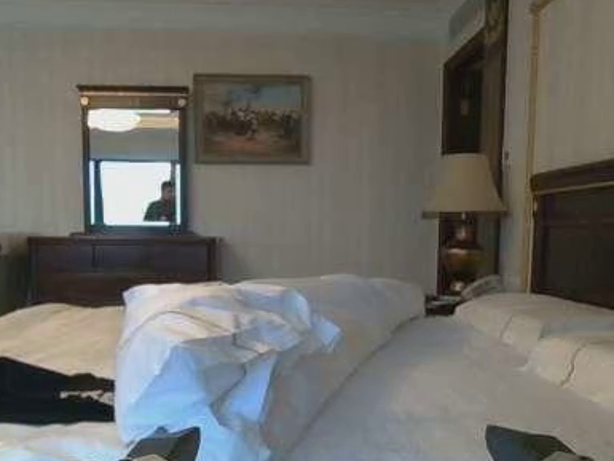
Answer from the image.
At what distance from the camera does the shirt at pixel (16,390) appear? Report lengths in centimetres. 113.6
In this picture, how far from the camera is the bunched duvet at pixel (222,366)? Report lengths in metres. 0.859
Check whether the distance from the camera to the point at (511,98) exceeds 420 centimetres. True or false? False
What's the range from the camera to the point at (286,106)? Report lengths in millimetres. 4512
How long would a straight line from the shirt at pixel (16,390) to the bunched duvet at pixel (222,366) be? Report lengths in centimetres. 51.3
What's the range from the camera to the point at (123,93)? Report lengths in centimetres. 437.6
